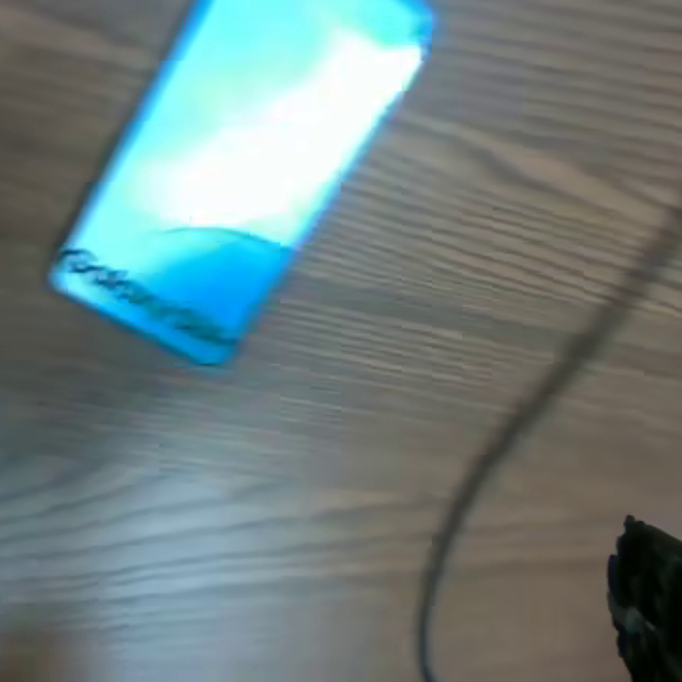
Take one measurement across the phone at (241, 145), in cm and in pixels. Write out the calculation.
Actual span ~ 7.7 cm
Edges: (145, 91), (332, 196)
Span in the image = sqrt((332 - 145)**2 + (196 - 91)**2) = 214 px
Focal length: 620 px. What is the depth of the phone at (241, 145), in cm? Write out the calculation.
Depth = focal length * actual span / span in the image = 620 * 7.7 / 214 = 22.3 cm
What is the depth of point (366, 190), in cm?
24.4
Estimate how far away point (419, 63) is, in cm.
23.4
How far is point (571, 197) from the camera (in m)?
0.27
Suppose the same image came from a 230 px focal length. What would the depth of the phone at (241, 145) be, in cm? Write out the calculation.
Depth = focal length * actual span / span in the image = 230 * 7.7 / 214 = 8.3 cm
